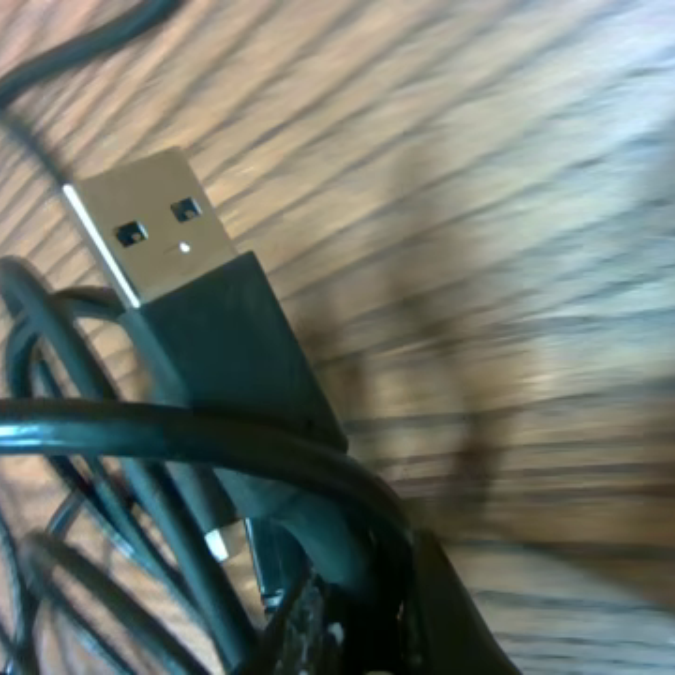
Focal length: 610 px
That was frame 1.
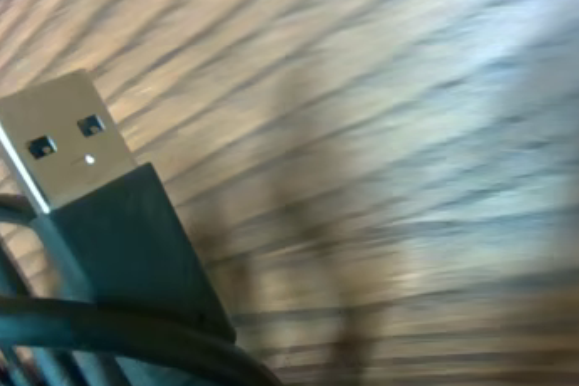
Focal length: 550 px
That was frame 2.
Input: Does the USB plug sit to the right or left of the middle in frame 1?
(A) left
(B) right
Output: (A) left
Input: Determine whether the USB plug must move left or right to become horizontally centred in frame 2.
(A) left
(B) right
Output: (B) right
